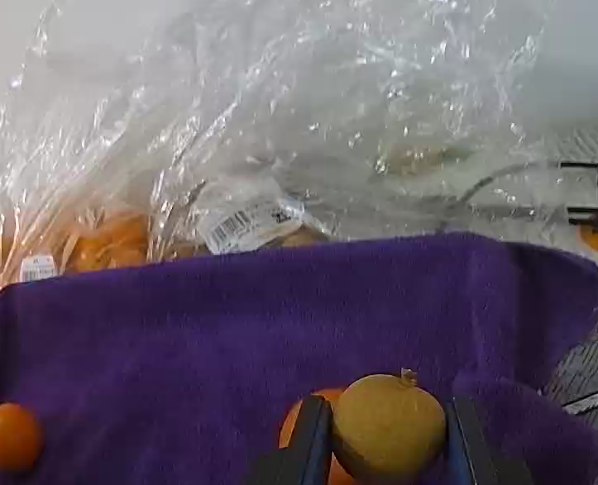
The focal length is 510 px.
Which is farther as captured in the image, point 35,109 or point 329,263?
point 35,109

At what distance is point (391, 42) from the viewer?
0.842 feet

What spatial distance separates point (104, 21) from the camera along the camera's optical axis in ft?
1.127

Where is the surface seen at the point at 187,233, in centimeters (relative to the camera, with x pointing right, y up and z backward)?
(-6.7, 0.6, -30.2)

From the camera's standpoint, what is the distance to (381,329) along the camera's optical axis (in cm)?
22.8

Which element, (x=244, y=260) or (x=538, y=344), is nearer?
(x=538, y=344)

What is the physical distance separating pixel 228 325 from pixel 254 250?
0.044 metres

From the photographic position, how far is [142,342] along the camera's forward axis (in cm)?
28.3

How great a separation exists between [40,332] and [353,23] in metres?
0.274

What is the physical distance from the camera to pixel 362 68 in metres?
0.282

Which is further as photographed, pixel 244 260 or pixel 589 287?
pixel 244 260

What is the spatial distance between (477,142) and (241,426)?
213 mm

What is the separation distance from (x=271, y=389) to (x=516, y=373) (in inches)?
4.38

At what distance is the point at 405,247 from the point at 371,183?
0.258 feet

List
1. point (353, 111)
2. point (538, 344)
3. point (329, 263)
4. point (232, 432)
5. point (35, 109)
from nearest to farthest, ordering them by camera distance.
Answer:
point (538, 344) < point (232, 432) < point (329, 263) < point (353, 111) < point (35, 109)

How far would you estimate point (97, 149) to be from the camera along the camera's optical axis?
36.0 centimetres

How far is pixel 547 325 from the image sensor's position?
197 millimetres

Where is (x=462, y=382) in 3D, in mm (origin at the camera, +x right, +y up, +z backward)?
(56, -49, -166)

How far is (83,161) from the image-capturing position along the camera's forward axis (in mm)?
363

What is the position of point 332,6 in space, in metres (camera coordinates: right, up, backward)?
(0.015, 0.139, -0.276)

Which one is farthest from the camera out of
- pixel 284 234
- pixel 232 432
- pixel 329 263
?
pixel 284 234

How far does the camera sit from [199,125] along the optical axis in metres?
0.340
